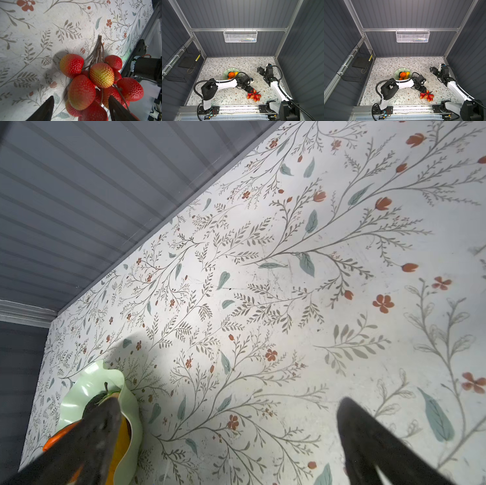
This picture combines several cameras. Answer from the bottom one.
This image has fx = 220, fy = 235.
Query: Along the gripper's pointing direction, would the pale green scalloped fruit bowl near x=78, y=396 lie beyond a 0.4 metres advance? (Y/N)
Result: N
Query: how much left or right till im lined up with the pale green scalloped fruit bowl near x=78, y=396
Result: 0.275 metres left
